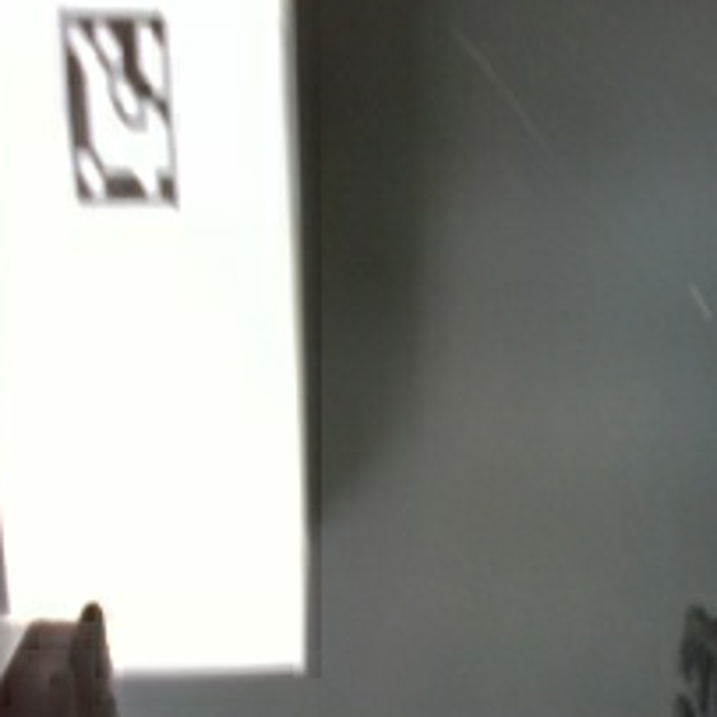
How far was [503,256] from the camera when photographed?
14.3 cm

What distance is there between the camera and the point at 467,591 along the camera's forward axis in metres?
0.155

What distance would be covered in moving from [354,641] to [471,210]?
7.3 cm

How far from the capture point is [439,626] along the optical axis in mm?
155

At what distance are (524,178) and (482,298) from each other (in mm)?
20

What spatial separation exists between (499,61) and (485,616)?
0.083 m

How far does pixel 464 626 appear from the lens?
15.6 centimetres

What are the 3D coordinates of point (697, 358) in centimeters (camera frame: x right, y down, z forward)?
(9.0, 0.0, 14.9)

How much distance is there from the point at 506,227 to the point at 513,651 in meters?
0.067

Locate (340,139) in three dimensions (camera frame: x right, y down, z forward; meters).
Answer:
(-0.004, -0.030, 0.138)

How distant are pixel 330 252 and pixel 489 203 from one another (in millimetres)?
41

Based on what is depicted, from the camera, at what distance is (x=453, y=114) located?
0.449ft

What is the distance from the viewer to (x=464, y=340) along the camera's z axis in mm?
146

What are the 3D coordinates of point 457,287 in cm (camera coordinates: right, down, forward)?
(2.5, -1.0, 14.4)

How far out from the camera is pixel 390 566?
0.501ft

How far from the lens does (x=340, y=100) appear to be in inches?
5.37

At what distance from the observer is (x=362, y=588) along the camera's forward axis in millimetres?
153

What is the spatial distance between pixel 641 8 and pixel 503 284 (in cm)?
4.9
